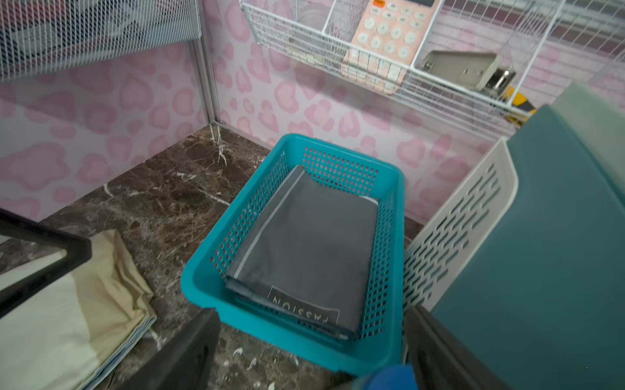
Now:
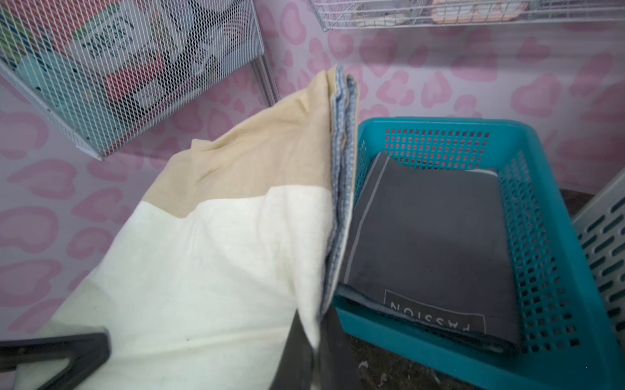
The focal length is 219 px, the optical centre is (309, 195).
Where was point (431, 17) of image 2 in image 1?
[340, 70]
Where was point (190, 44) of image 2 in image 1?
[106, 2]
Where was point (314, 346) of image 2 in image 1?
moved
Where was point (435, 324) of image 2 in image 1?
[304, 317]
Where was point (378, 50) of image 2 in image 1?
[310, 76]
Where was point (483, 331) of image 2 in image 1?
[335, 323]
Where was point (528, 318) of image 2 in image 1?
[366, 314]
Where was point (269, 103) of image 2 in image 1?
[201, 87]
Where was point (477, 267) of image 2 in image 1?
[344, 273]
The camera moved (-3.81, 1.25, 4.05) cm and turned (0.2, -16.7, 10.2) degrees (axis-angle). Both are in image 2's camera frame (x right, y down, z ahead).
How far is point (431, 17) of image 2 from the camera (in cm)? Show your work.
In image 1: (340, 70)
Lens distortion: small, but non-square pixels can throw off triangulation
Depth ≈ 24.9 cm
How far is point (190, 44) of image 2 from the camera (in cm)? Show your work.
In image 1: (106, 2)
Lens distortion: small, but non-square pixels can throw off triangulation
Depth ≈ 35.1 cm
